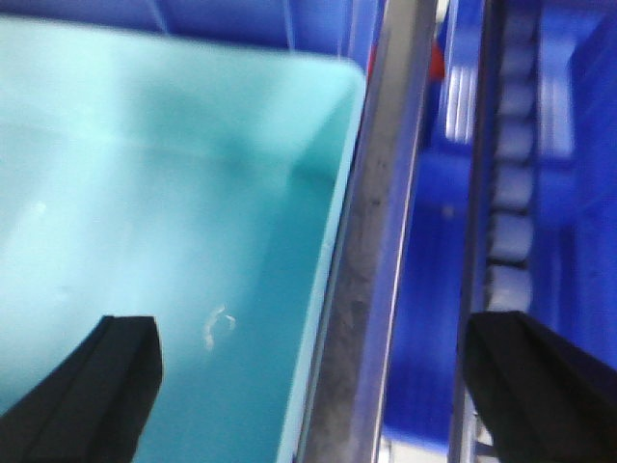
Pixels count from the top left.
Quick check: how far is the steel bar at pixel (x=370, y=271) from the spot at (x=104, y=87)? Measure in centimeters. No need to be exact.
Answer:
19
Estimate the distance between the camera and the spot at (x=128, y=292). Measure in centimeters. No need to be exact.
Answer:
28
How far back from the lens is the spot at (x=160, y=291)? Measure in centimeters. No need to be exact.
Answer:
28
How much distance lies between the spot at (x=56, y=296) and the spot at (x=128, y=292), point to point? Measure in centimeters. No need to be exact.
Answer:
4
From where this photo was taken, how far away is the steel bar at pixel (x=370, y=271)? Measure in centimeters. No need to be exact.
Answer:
27
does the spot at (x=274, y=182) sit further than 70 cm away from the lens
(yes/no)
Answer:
No.
